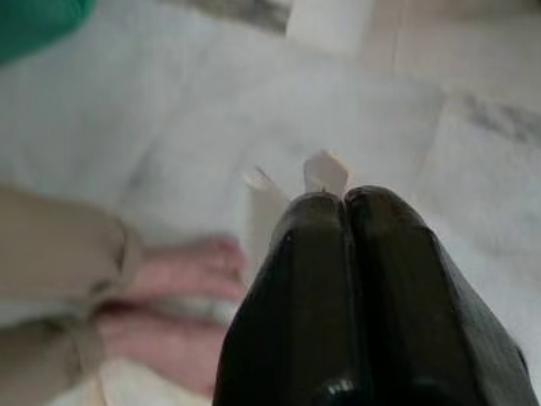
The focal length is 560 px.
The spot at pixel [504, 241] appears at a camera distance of 0.658 m.
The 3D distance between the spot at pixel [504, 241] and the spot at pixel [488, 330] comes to 0.650 m.
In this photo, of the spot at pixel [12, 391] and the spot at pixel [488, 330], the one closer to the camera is the spot at pixel [488, 330].
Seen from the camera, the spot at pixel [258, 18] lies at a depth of 0.798 m.
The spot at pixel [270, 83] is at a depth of 0.778 m.
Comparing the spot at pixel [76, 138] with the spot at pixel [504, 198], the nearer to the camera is the spot at pixel [504, 198].
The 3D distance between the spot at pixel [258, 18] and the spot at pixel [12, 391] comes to 0.561 m.
